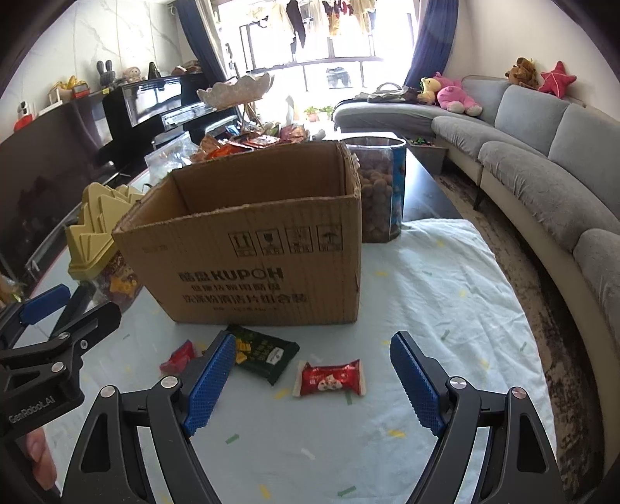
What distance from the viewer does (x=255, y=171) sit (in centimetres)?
27.0

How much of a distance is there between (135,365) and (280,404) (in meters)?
0.20

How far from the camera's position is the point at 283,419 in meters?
0.18

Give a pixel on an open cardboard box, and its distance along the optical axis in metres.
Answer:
(256, 240), 0.165 metres

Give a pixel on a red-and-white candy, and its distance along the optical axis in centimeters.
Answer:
(329, 378), 18.8 centimeters

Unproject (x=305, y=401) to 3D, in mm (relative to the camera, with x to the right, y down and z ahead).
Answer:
(-7, 120, 190)

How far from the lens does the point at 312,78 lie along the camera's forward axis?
3.05 meters

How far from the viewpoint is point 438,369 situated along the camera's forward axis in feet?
0.25

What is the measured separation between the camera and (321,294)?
8.20 inches

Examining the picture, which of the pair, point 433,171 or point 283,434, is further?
point 433,171

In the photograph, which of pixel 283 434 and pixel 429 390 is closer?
pixel 429 390

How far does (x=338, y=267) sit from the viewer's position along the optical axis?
7.20 inches

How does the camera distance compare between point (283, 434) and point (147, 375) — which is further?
point (147, 375)

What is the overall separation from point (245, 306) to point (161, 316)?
157 millimetres

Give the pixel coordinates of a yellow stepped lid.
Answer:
(101, 233)

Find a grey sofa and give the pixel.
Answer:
[543,171]

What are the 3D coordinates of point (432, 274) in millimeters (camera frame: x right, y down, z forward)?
(153, 9, 280)

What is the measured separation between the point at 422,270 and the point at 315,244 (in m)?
0.18

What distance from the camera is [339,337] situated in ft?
0.77

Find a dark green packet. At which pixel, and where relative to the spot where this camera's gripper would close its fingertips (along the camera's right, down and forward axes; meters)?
[267,351], offset (-0.044, 0.044, 0.086)

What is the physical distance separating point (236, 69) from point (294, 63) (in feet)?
3.13

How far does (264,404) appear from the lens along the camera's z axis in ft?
0.63

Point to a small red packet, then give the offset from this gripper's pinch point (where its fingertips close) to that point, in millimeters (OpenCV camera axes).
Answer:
(178,355), offset (-149, 61, 92)
